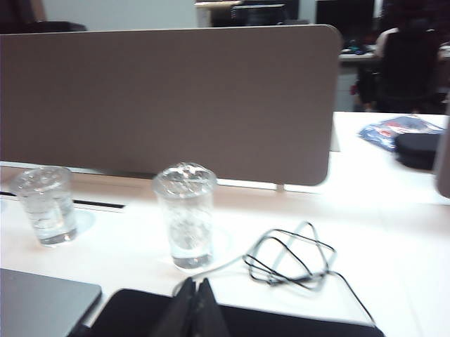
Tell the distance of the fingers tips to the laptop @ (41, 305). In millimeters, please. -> 433
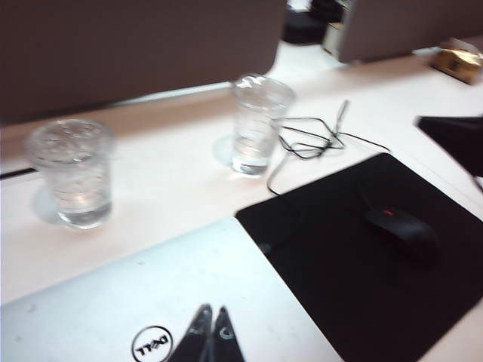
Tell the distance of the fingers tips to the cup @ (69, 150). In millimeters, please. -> 361
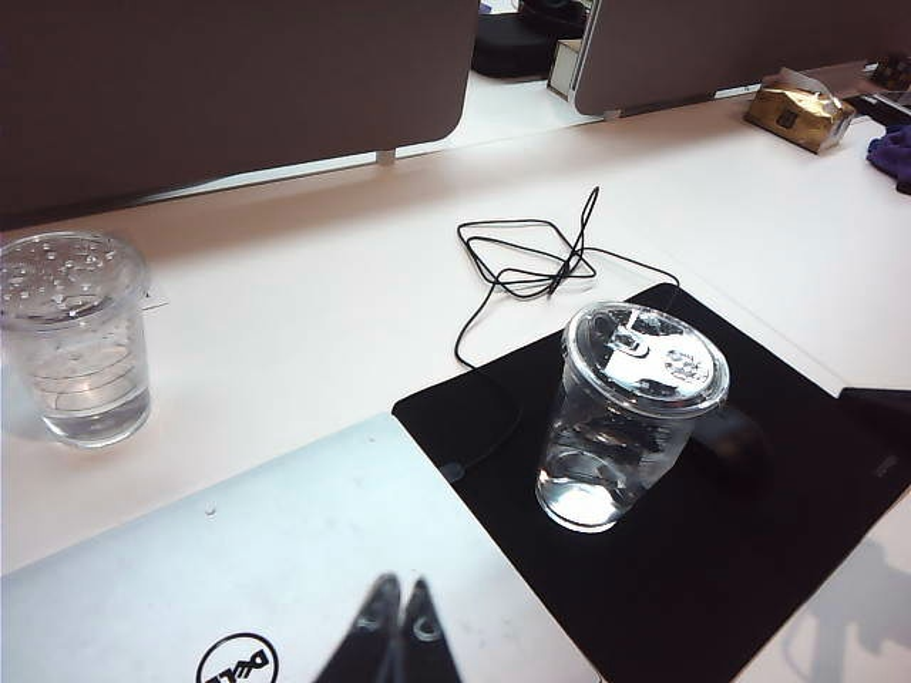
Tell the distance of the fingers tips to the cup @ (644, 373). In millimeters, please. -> 283
